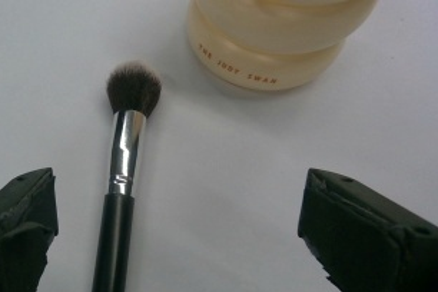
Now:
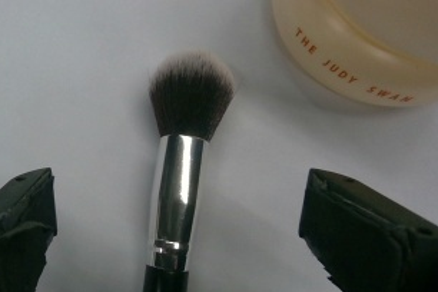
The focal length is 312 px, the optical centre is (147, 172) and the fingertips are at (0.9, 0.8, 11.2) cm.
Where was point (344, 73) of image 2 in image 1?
[238, 71]
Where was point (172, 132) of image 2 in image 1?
[121, 109]
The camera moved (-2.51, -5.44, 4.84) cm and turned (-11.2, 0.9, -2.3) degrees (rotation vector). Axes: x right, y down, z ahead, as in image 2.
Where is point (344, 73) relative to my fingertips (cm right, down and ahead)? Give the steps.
In image 1: (238, 71)
Lens distortion: small
Corrected for the turn = (238, 71) rotated by (11.2, -0.9, 2.3) degrees = (246, 3)
Shift in x = 246 - 344 = -98 px
Pixels from centre = 246 - 147 = 99 px
Depth = (focal length × move right - pixels from centre × move ahead) / shift = (312 × (-2.51) - 99 × 4.84) / (-98) = (-783.12 - 479.16) / (-98) = -1262.28 / (-98) = 12.9 cm
Right of the camera = (x - centre x) × depth / focal length = (344 - 147) × 12.9 / 312 = 8.1 cm
Down from the camera = (y - centre y) × depth / focal length = (73 - 172) × 12.9 / 312 = -4.1 cm
Offset = (right, down, depth) - fingertips = (8.1, -4.1, 12.9) - (0.9, 0.8, 11.2) = (7.2, -4.9, 1.7) cm
Would closing now pinch that exact spot? no
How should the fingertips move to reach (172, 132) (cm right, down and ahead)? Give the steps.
In image 1: (121, 109)
Lens distortion: small
Corrected for the turn = (121, 109) rotated by (11.2, -0.9, 2.3) degrees = (118, 41)
Shift in y = 41 - 132 = -91 px
Pixels from centre = 41 - 172 = -131 px
Depth = (focal length × move down - pixels from centre × move ahead) / shift = (312 × (-5.44) - (-131) × 4.84) / (-91) = (-1697.28 - (-634.04)) / (-91) = -1063.24 / (-91) = 11.7 cm
Right of the camera = (x - centre x) × depth / focal length = (172 - 147) × 11.7 / 312 = 0.9 cm
Down from the camera = (y - centre y) × depth / focal length = (132 - 172) × 11.7 / 312 = -1.5 cm
Offset = (right, down, depth) - fingertips = (0.9, -1.5, 11.7) - (0.9, 0.8, 11.2) = (0.0, -2.3, 0.5) cm
Would closing now pinch that exact spot? no
